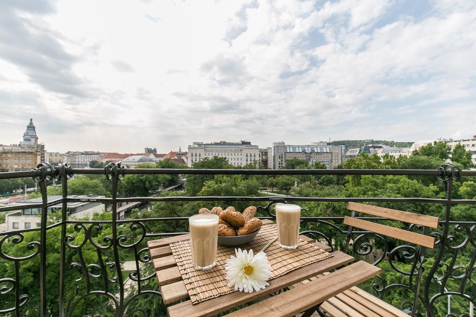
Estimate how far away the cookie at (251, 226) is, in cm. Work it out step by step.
Edges: (237, 234), (261, 221)
True size ≈ 11.5 cm
Size in the image = √((261 − 237)² + (234 − 221)²) = 27 px
Focal length ≈ 210 px
Depth = focal length × true size ÷ size in the image = 210 × 11.5 ÷ 27 = 89.4 cm
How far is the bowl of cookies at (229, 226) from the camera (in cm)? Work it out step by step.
Edges: (198, 212), (256, 212)
True size ≈ 23.9 cm
Size in the image = 256 − 198 = 58 px
Depth = focal length × true size ÷ size in the image = 210 × 23.9 ÷ 58 = 86.5 cm
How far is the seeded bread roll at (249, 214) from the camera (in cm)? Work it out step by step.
Edges: (242, 216), (256, 208)
True size ≈ 7.4 cm
Size in the image = √((256 − 242)² + (216 − 208)²) = 16 px
Depth = focal length × true size ÷ size in the image = 210 × 7.4 ÷ 16 = 97.1 cm
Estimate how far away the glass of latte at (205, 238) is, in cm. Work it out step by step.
Edges: (203, 213), (203, 270)
True size ≈ 19.2 cm
Size in the image = 270 − 213 = 57 px
Depth = focal length × true size ÷ size in the image = 210 × 19.2 ÷ 57 = 70.7 cm
